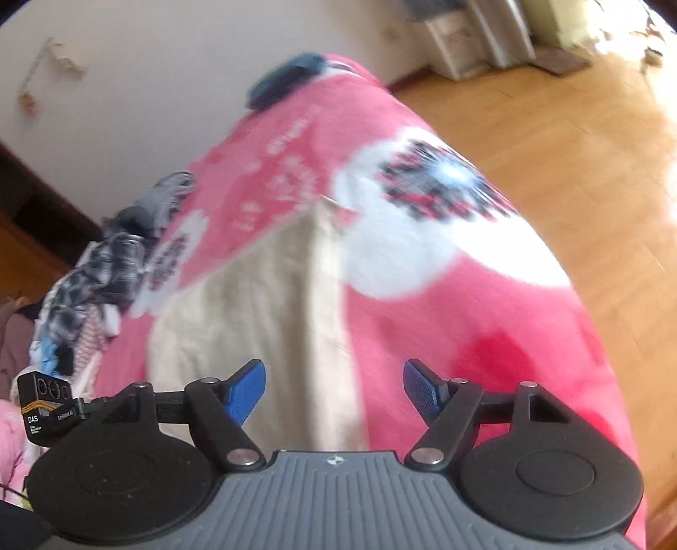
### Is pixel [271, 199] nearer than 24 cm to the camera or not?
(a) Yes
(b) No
b

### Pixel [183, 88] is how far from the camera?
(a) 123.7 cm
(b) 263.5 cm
a

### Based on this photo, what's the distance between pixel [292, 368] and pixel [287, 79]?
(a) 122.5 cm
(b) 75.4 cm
b

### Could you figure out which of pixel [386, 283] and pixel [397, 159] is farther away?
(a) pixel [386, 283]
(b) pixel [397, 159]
b

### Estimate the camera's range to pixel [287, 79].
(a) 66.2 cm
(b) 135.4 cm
a

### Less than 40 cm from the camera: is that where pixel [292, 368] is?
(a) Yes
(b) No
a

